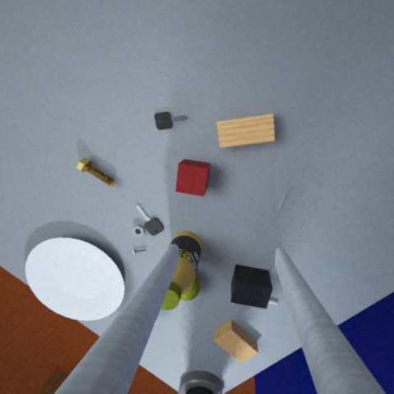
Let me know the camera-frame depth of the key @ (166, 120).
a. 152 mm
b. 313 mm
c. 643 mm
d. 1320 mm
b
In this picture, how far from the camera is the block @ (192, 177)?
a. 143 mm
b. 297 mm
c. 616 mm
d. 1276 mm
b
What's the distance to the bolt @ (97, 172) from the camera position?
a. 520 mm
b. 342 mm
b
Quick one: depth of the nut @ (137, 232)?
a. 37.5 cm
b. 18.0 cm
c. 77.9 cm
a
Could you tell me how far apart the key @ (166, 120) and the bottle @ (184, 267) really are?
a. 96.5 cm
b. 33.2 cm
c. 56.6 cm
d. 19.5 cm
d
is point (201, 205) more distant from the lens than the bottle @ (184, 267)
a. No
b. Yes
b
